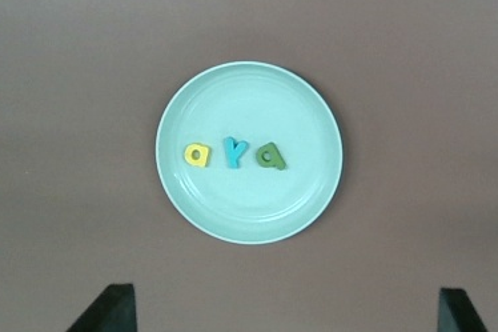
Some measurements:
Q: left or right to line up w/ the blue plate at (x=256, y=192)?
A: Left
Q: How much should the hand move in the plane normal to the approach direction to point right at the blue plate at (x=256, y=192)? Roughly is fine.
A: 2 in left, 3 in down
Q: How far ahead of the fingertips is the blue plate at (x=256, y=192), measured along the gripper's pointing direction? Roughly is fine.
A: 16 in
